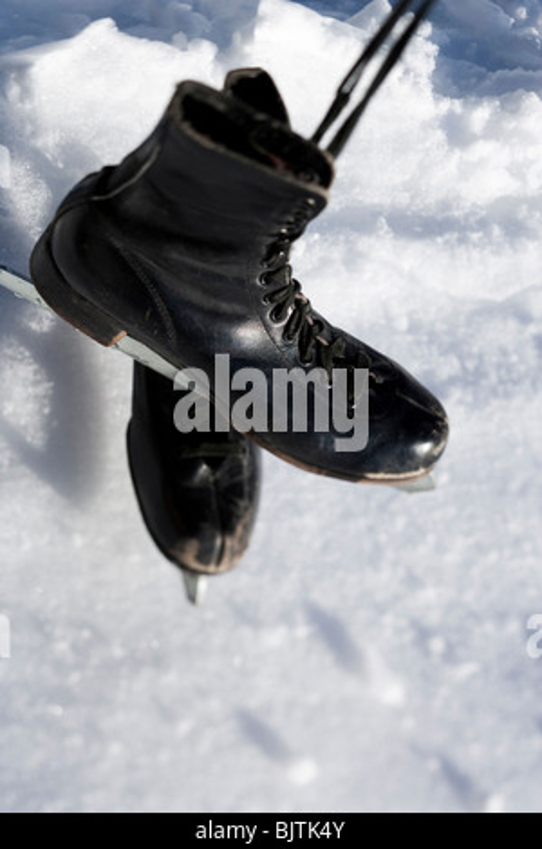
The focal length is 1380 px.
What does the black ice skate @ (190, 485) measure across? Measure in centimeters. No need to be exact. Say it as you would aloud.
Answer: Eight centimetres.
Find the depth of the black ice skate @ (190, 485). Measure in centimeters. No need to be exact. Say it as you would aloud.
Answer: Eighty-nine centimetres.
